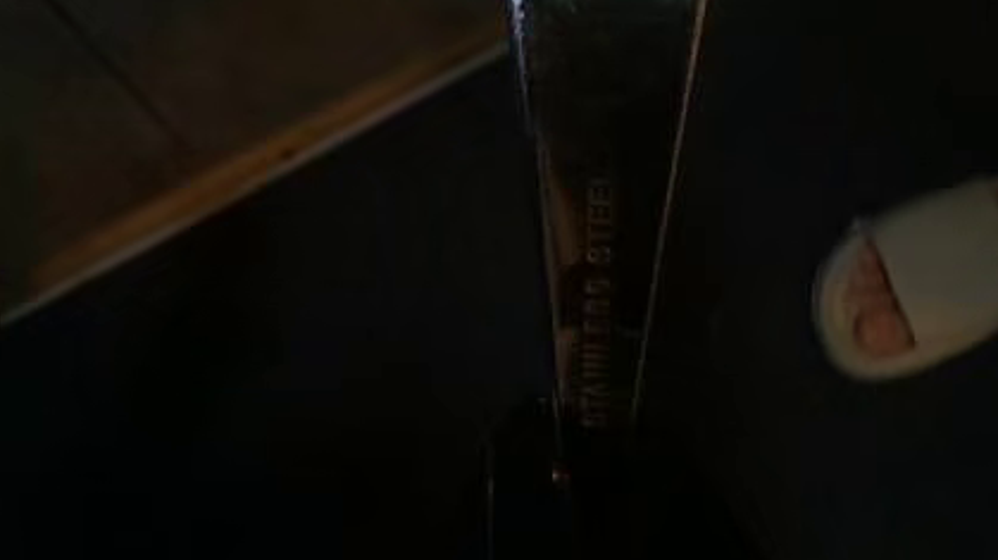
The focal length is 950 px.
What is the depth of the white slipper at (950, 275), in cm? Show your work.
Actual size ≈ 10.9 cm
Opposite edges: (919, 198), (978, 343)
Size in the image = √((978 − 919)² + (343 − 198)²) = 157 px
Distance = focal length × actual size / size in the image = 950 × 10.9 / 157 = 66.0 cm
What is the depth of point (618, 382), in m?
0.087
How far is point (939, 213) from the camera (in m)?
0.663
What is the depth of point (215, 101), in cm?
60.3
